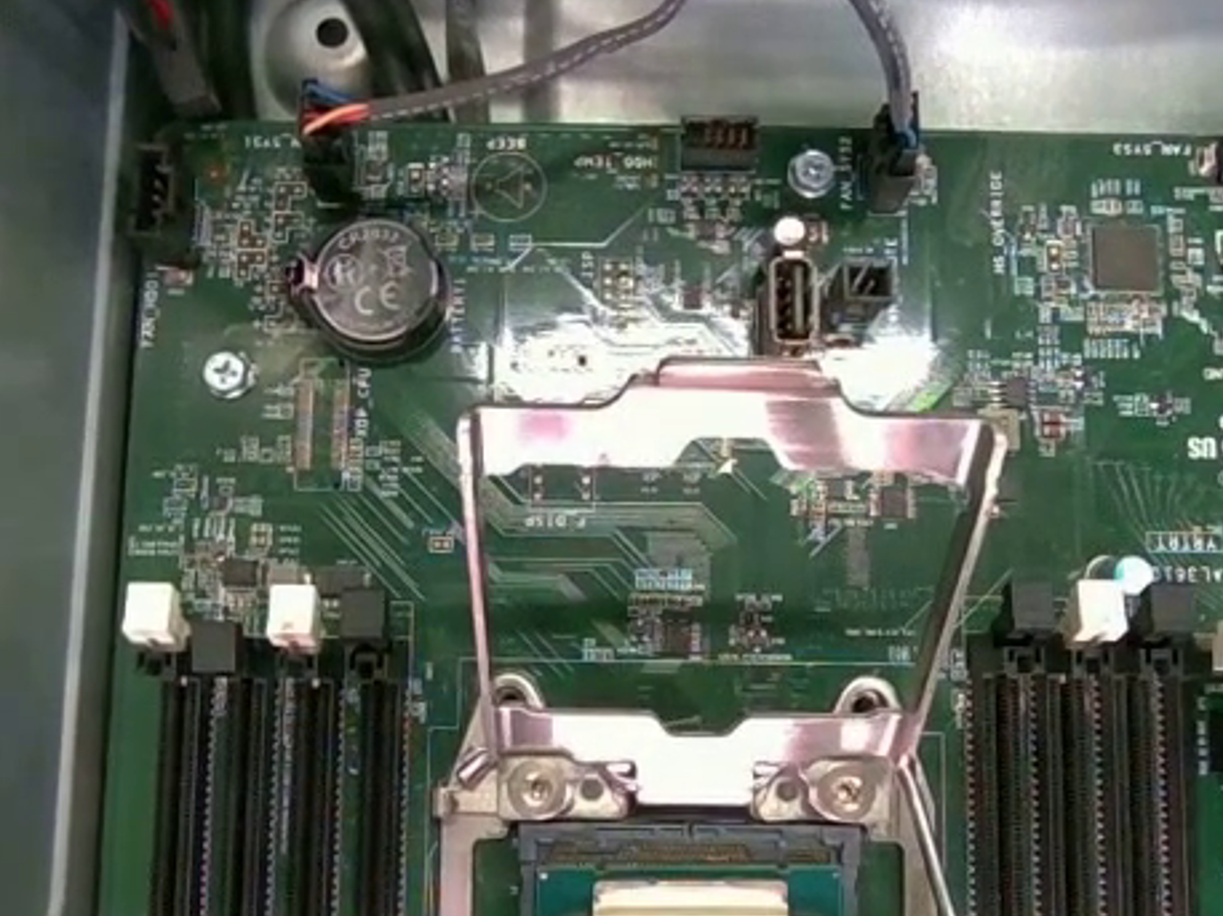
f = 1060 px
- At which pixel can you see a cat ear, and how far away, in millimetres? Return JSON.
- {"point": null, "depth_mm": null}
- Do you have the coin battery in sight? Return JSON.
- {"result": true}
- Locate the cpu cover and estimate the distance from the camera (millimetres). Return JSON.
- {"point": [741, 383], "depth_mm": 117}
